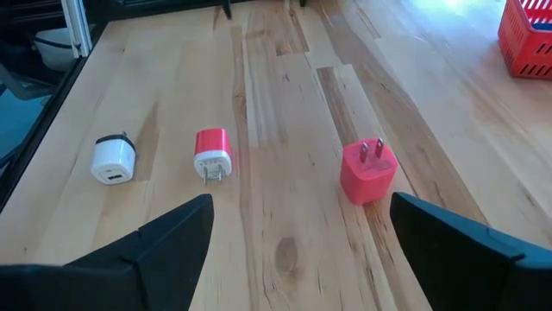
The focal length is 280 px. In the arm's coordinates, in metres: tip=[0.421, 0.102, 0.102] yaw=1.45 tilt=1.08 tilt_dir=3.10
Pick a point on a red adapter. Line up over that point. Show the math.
Red adapter: at (368, 162)
Going straight down, the gripper lands at: (319, 286)
Error right in the image ≈ 0.043 m
Error up in the image ≈ 0.072 m
Image right, in the arm's axes = (cos(yaw), sin(yaw)) = (cos(1.45), sin(1.45)) = (0.121, 0.993)
Image up, in the arm's axes = (-sin(yaw), cos(yaw)) = (-0.993, 0.121)
Move = error right * image right + error up * image up = 0.043 * (0.121, 0.993) + 0.072 * (-0.993, 0.121) = (-0.066, 0.051) m
Target = tip + move = (0.421, 0.102) + (-0.066, 0.051) = (0.355, 0.153) m
Distance to move = sqrt((-0.066)^2 + 0.051^2) = 0.083 m
Already lined up (within 0.02 m)? 0.083 >= 0.02, so no
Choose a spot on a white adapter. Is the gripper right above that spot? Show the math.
White adapter: at (112, 168)
Going straight down, the gripper lands at: (319, 286)
Error right in the image ≈ -0.171 m
Error up in the image ≈ 0.092 m
Image right, in the arm's axes = (cos(yaw), sin(yaw)) = (cos(1.45), sin(1.45)) = (0.121, 0.993)
Image up, in the arm's axes = (-sin(yaw), cos(yaw)) = (-0.993, 0.121)
Move = error right * image right + error up * image up = -0.171 * (0.121, 0.993) + 0.092 * (-0.993, 0.121) = (-0.112, -0.159) m
Target = tip + move = (0.421, 0.102) + (-0.112, -0.159) = (0.309, -0.057) m
Distance to move = sqrt((-0.112)^2 + (-0.159)^2) = 0.194 m
Lined up (within 0.02 m)? 0.194 >= 0.02, so no
